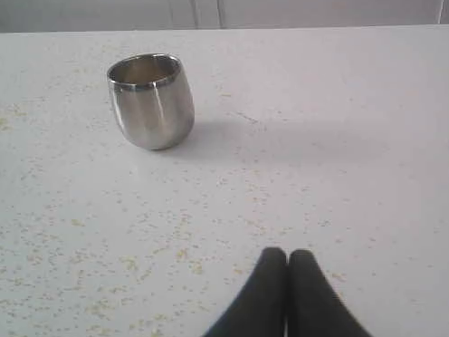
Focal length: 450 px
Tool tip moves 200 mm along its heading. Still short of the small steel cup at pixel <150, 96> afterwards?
Yes

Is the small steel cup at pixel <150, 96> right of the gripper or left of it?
left

